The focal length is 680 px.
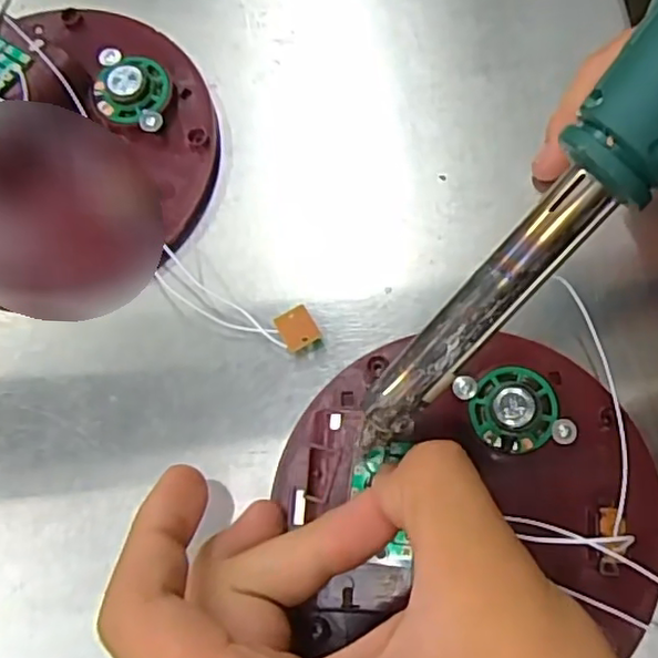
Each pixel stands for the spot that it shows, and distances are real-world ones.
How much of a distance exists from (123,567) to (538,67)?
0.736 feet

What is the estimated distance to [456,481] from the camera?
0.544 ft

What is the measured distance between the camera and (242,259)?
0.885ft

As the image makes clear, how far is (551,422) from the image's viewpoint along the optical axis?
211mm

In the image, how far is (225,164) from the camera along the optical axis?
0.269 metres

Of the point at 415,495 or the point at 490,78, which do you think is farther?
the point at 490,78

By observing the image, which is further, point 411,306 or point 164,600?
point 411,306

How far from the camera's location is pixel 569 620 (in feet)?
0.464

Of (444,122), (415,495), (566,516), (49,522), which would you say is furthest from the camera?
(444,122)

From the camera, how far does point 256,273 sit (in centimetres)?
27.0

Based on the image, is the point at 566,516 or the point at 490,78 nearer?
the point at 566,516

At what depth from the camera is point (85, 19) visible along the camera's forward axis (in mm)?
288

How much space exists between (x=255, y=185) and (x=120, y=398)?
93 mm

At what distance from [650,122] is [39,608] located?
0.227 metres

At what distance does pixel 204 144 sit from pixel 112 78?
41 millimetres

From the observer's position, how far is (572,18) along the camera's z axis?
0.262m

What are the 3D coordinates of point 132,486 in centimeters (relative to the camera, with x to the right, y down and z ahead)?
(-6.5, 5.3, 23.9)

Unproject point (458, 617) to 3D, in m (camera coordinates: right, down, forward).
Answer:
(0.028, 0.061, 0.142)

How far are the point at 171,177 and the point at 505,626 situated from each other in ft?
0.637

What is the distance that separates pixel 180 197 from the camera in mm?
259

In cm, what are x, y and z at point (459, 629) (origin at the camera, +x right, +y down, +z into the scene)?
(2.8, 6.3, 14.0)

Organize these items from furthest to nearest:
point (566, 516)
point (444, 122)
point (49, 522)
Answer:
point (444, 122), point (49, 522), point (566, 516)
